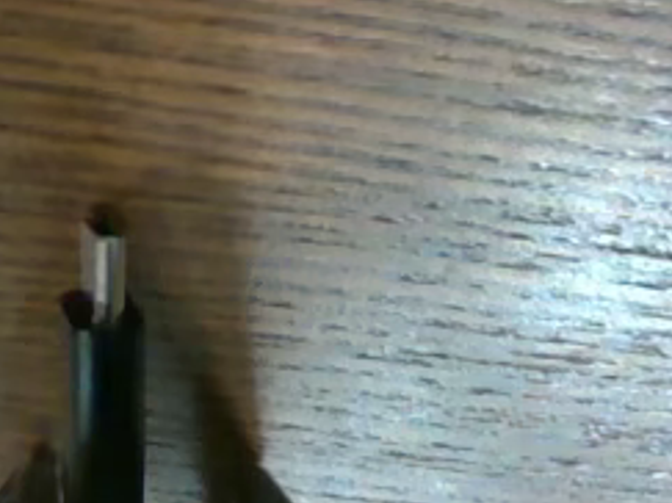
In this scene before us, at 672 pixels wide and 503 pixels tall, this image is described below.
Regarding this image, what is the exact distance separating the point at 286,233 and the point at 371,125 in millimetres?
13

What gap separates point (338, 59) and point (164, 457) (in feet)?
0.155

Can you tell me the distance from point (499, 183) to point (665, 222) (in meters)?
0.016

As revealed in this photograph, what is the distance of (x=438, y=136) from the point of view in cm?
7.9

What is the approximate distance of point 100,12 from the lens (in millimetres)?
68

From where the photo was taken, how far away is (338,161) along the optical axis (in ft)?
0.259

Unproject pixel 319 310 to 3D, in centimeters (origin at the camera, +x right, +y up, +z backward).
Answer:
(-0.2, -0.6, -8.8)

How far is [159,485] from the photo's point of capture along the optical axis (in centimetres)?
9.8

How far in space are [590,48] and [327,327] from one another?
0.034m

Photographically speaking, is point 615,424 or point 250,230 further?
point 615,424

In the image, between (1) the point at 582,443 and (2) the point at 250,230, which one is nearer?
(2) the point at 250,230

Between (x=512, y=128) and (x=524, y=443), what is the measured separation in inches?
1.48

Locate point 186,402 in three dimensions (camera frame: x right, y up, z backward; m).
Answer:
(-0.015, -0.015, -0.092)

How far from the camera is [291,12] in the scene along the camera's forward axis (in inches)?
2.78

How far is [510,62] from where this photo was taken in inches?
3.02

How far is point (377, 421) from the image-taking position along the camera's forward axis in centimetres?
9.7

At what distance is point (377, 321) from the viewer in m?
0.090

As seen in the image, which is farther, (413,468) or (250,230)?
(413,468)

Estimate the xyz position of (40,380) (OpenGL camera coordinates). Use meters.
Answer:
(-0.030, -0.013, -0.088)

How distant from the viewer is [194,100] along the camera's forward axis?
0.074 m
